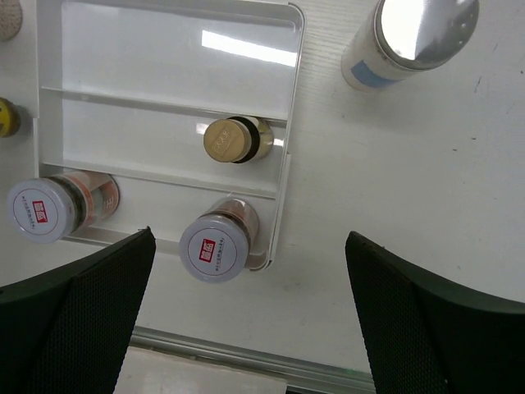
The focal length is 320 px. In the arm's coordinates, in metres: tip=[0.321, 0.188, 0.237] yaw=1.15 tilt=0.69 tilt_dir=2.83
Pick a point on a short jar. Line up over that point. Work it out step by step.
Short jar: pixel (47, 208)
Where the gripper would land: (275, 177)
Gap right in the picture ≈ -0.204 m
Gap up in the picture ≈ -0.020 m
Picture right, in the arm's axes = (cos(yaw), sin(yaw)) = (cos(1.15), sin(1.15)) = (0.408, 0.913)
Picture up, in the arm's axes = (-sin(yaw), cos(yaw)) = (-0.913, 0.408)
Move = gap right × picture right + gap up × picture up = -0.204 × (0.408, 0.913) + (-0.020) × (-0.913, 0.408) = (-0.065, -0.194) m
Target = tip + move = (0.321, 0.188) + (-0.065, -0.194) = (0.256, -0.006) m
Length of the move = √((-0.065)² + (-0.194)²) = 0.205 m
Already lined up (within 0.02 m)? 0.205 ≥ 0.02, so no
